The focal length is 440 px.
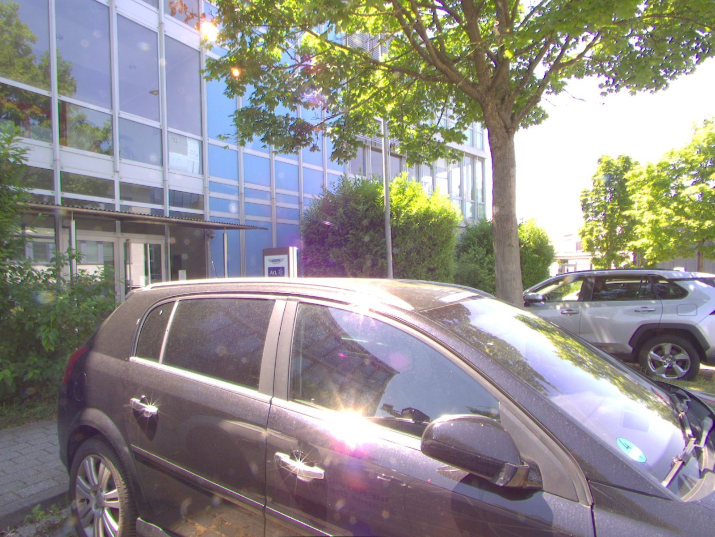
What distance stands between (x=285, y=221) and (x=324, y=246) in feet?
8.82

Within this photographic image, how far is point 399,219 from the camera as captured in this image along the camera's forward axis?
1078 cm

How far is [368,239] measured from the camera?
1063cm

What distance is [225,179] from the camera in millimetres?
11882

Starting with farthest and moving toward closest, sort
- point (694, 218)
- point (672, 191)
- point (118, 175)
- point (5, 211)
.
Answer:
point (672, 191) > point (694, 218) > point (118, 175) > point (5, 211)

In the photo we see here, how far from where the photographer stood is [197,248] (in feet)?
37.7

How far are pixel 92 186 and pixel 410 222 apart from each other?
7.59 metres

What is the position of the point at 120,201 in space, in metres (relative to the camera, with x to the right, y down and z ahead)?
(-5.20, -1.41, 9.35)

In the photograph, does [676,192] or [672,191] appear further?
[672,191]

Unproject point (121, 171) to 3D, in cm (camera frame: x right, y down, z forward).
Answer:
(-521, -206, 941)

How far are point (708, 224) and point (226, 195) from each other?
20077 millimetres

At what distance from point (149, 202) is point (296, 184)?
454 cm

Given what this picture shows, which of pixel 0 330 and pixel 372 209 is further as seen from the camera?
pixel 372 209

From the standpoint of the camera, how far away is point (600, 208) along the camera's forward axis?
26014 mm

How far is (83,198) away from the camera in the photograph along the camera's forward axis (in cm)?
868

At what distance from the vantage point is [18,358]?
4.66 metres

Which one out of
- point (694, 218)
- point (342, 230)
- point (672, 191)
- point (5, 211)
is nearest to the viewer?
point (5, 211)

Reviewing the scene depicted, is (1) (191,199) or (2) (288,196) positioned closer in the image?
(1) (191,199)

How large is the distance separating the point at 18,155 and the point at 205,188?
661 centimetres

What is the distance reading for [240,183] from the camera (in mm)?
12318

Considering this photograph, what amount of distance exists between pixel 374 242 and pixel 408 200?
1.54 metres

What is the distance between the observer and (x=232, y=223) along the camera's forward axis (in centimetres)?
1204

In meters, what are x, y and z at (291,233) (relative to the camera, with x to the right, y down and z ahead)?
(-2.13, -1.05, 13.87)
